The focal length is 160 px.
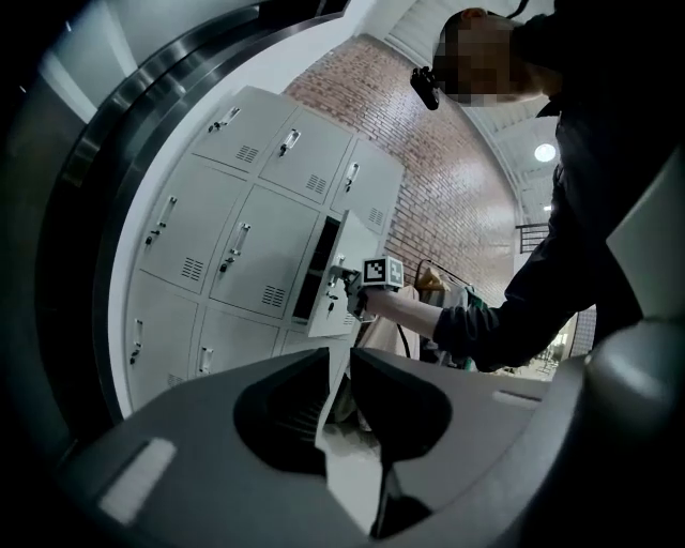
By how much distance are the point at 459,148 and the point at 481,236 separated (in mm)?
1464

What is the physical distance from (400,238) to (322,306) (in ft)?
3.519

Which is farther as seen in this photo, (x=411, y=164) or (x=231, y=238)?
(x=411, y=164)

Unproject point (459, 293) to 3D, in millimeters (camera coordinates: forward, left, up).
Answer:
(1011, -833, -154)

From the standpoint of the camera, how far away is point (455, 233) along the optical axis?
1.680 metres

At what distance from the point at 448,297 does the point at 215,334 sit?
1.357m

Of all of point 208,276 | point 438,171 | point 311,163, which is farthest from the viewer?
point 438,171

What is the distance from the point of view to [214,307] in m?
0.450

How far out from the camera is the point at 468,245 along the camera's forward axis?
182.9 cm

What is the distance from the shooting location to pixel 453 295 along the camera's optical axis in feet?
3.406

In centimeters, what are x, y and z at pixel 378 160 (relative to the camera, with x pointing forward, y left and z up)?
(69.4, -17.1, 55.5)

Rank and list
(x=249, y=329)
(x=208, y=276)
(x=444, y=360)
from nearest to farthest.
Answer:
(x=208, y=276)
(x=249, y=329)
(x=444, y=360)

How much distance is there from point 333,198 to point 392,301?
1.543ft

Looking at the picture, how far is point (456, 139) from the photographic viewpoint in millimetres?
1854

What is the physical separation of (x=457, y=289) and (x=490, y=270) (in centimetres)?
212.9

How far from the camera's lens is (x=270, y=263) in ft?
1.724

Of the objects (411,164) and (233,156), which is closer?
(233,156)

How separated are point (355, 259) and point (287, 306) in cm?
29.8

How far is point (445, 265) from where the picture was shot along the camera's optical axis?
1.596 metres

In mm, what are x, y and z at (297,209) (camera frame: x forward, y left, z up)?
(555, 170, 231)

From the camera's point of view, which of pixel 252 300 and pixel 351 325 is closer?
pixel 252 300

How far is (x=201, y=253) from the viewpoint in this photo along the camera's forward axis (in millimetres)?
429

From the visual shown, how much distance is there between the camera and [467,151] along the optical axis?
1990mm
